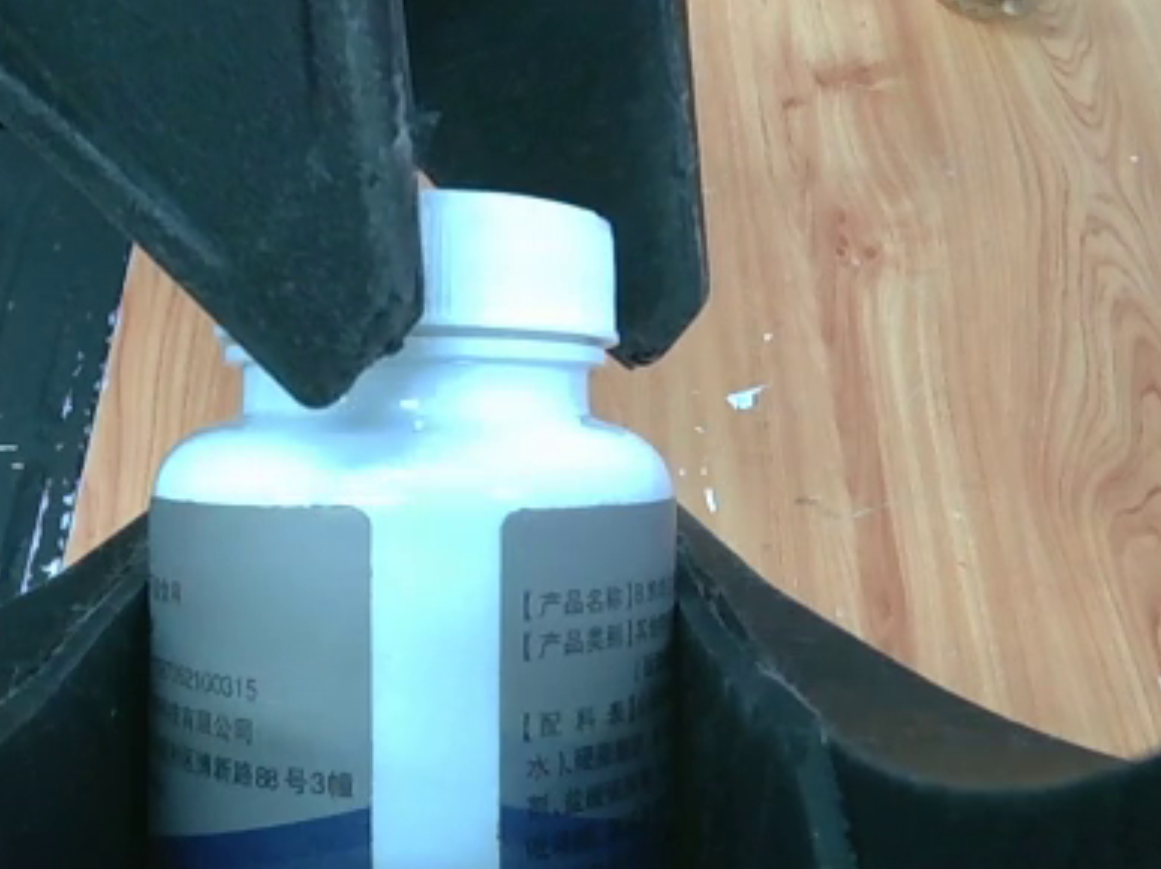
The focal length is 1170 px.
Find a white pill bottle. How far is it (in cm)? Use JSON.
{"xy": [413, 575], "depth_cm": 8.9}
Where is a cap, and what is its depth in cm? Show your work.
Location: (515, 266)
Edges: (512, 330), (523, 195)
Span in pixels = √((523 - 512)² + (330 - 195)²) = 135 px
Actual span ≈ 1.2 cm
Distance = focal length × actual span / span in pixels = 1170 × 1.2 / 135 = 10.4 cm
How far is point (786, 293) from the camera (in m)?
0.434
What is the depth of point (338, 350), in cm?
8.4
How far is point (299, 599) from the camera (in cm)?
9.0
